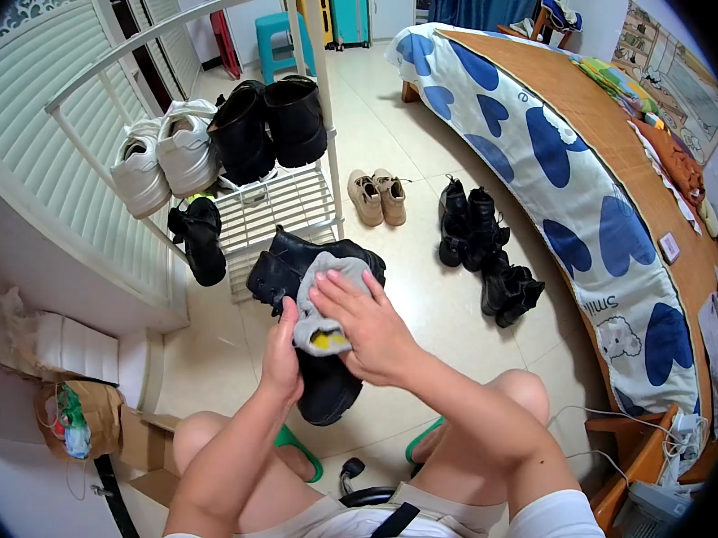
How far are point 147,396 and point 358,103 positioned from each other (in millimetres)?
1655

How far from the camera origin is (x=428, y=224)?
936 millimetres

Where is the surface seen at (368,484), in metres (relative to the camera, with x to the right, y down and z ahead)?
(0.040, 0.605, 0.605)

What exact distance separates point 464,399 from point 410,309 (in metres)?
0.558

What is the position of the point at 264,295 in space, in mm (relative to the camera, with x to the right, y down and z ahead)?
(-108, 30, 307)

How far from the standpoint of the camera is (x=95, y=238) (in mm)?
418

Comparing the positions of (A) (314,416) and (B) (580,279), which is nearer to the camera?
(A) (314,416)

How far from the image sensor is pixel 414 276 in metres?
0.865

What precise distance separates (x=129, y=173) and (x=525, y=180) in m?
1.026

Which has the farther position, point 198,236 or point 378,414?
point 378,414

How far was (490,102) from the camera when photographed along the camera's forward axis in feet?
2.519

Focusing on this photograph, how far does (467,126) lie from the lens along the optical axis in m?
0.918

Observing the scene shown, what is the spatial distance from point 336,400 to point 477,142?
1.007 m

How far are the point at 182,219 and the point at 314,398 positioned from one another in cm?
40.0

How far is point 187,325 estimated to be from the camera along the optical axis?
754 millimetres

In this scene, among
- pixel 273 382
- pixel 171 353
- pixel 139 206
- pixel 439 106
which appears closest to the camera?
pixel 273 382

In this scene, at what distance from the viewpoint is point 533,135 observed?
0.667 m

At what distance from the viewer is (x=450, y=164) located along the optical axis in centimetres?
104.0

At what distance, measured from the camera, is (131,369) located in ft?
1.953

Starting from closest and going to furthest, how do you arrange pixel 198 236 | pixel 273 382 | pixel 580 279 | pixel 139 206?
pixel 273 382 → pixel 139 206 → pixel 198 236 → pixel 580 279

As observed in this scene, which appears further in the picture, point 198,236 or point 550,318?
point 550,318

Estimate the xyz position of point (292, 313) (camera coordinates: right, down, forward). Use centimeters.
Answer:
(-7.5, 5.0, 30.4)

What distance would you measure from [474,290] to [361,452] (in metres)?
0.609
